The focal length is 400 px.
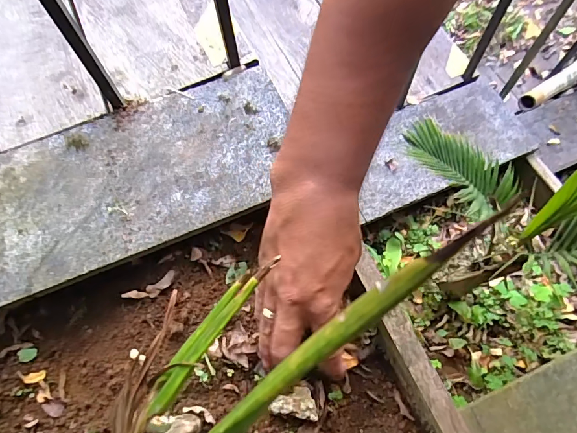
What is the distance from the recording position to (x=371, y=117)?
26.6 centimetres

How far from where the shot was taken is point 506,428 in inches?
18.15

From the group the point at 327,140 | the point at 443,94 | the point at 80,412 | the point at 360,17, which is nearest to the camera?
the point at 360,17

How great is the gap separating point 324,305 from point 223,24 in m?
0.283

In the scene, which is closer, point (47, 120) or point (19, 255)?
point (19, 255)

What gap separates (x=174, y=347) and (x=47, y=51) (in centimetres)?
35.2

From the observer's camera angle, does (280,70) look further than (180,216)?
Yes

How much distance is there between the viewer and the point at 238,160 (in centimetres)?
38.9

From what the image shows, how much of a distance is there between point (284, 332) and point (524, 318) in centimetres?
45.9

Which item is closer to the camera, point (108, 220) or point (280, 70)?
point (108, 220)

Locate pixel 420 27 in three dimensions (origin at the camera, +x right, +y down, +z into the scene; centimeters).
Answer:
(8.2, -11.7, 24.8)

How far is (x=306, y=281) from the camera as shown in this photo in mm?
293

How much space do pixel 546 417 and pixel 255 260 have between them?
388mm

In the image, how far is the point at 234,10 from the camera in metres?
0.726

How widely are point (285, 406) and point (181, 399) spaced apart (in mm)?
95

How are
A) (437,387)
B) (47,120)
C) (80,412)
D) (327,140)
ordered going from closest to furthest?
(327,140), (437,387), (80,412), (47,120)

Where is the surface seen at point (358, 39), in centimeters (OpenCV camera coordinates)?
(4.2, -10.7, 24.1)

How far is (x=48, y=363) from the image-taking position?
374mm

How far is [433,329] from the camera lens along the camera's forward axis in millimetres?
599

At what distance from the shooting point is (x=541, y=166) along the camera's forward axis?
0.615 metres

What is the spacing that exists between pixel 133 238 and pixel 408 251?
421 millimetres

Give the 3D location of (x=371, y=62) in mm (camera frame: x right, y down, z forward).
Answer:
(52, -96, 249)

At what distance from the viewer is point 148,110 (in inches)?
16.17
